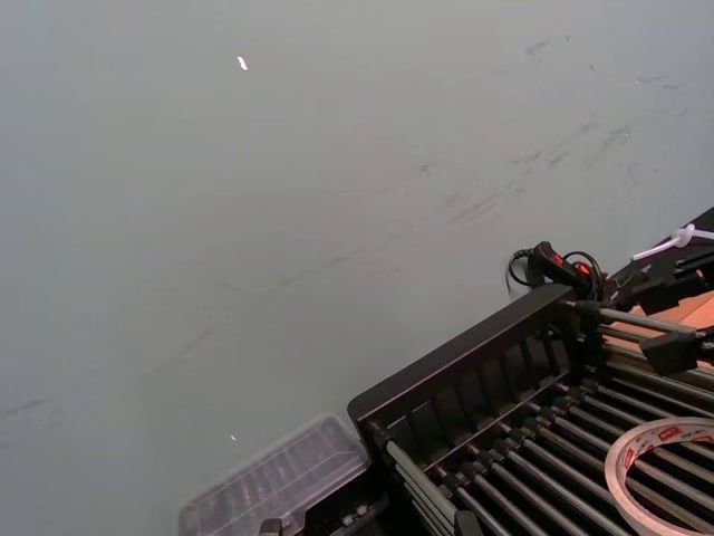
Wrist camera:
Give me the depth of the surface at [11, 228].
a: 658 mm
b: 356 mm
b
Can you tell if the surface at [1, 344] is more than 700 mm away from the camera?
a: No
b: Yes
a
What's the z-distance of the surface at [155, 31] from the camera?
a: 586 mm
b: 353 mm
c: 970 mm
b
What's the camera's distance to the surface at [555, 430]?
a: 233 mm
b: 392 mm
b
depth from camera for the surface at [234, 132]
a: 120 mm
b: 708 mm
c: 217 mm
d: 392 mm
d
